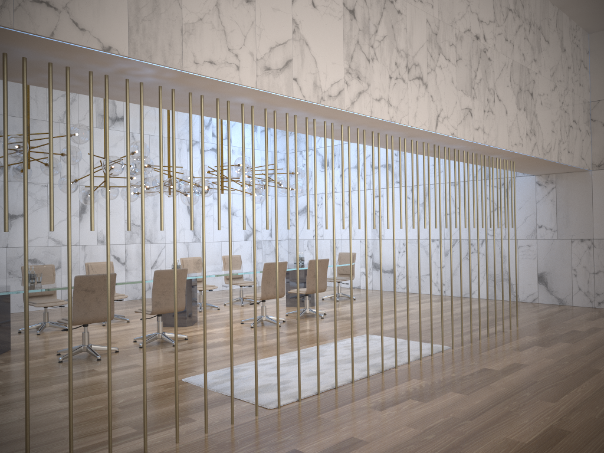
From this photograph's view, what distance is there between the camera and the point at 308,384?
4.90m

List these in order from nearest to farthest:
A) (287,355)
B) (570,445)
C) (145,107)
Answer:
(570,445)
(287,355)
(145,107)

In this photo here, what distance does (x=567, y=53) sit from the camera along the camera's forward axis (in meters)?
8.69

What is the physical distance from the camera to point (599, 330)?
292 inches

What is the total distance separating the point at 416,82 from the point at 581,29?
5768mm

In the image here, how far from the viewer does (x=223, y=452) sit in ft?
11.3

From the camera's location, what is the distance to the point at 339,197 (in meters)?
13.8

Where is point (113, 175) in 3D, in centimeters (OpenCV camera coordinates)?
(-254, -69, 705)

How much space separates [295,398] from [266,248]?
33.2ft

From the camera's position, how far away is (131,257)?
1167cm

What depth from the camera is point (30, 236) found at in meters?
10.2

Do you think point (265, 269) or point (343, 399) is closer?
point (343, 399)

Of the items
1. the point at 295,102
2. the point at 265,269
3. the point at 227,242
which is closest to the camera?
the point at 295,102

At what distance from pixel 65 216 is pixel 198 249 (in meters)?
3.29

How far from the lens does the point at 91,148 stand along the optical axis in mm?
3217

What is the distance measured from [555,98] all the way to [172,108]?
686 centimetres

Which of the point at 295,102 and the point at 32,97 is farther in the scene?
the point at 32,97

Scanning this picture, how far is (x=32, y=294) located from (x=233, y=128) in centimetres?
714

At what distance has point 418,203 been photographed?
5.85 metres

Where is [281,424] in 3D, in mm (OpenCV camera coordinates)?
(-153, 1488, 3932)

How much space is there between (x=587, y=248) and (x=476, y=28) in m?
5.29

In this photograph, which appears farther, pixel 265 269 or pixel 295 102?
pixel 265 269

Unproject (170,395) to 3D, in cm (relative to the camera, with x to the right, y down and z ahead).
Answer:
(-118, 151, 468)
